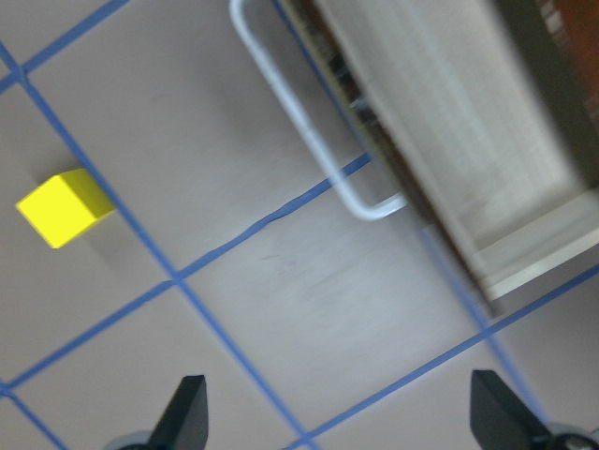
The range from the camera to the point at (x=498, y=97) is 39 centimetres.
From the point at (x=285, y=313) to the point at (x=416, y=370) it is 16 centimetres.
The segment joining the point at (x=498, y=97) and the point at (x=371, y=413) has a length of 36 centimetres.
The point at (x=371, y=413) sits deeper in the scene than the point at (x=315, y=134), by 7 centimetres.
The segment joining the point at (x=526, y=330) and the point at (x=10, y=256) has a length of 55 centimetres.
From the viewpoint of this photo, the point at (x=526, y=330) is 48 centimetres away.
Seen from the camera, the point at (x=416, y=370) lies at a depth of 48 centimetres.
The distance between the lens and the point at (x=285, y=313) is 46 centimetres.
